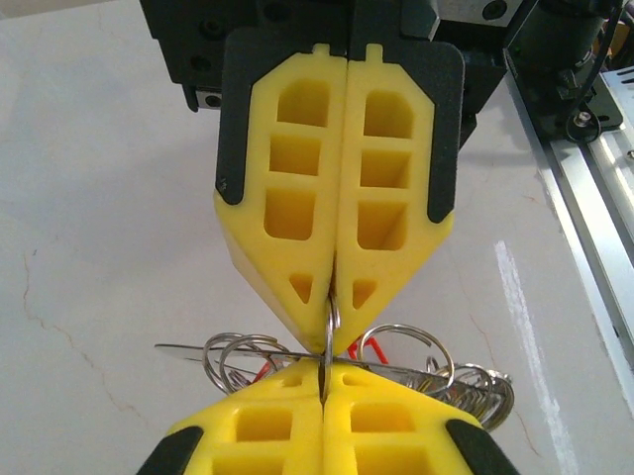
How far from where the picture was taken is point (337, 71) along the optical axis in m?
0.08

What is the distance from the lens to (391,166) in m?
0.09

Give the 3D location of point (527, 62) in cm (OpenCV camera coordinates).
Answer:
(20.3, -16.8, 37.2)

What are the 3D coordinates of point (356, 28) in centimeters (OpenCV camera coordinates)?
(0.8, -4.6, 8.5)

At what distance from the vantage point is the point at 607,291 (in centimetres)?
28.4

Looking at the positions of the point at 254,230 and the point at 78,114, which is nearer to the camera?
the point at 254,230

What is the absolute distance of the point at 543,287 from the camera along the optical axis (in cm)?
29.2

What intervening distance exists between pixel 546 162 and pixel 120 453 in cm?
41.6

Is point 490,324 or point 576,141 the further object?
point 576,141

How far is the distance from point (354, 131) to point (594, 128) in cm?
35.3

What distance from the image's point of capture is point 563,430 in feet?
0.82

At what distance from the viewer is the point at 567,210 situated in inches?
12.48

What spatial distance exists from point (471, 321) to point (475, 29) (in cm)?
22.9

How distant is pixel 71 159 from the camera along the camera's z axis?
42.5 cm

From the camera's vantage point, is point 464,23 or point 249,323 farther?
point 249,323

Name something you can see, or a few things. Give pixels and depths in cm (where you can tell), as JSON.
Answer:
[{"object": "red scrap", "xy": [373, 345], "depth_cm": 28.8}, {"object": "keyring", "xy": [333, 319]}]

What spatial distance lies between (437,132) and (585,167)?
0.32 meters

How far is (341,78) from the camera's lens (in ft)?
0.28
